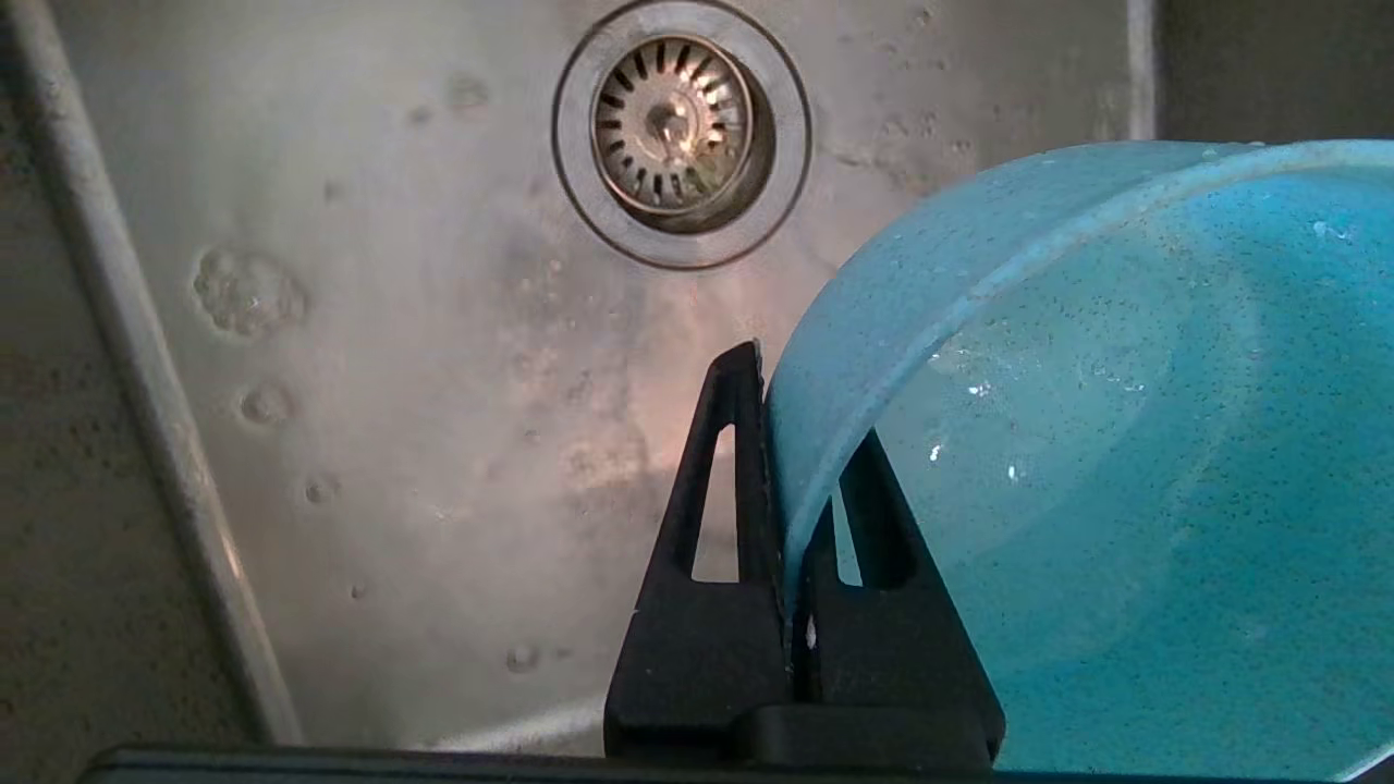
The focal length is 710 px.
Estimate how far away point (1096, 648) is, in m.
0.174
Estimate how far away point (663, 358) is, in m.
0.348
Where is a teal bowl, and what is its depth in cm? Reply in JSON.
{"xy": [1159, 482], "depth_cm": 17.4}
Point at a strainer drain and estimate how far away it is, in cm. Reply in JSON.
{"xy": [675, 107], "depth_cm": 33.2}
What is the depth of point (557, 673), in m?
0.356
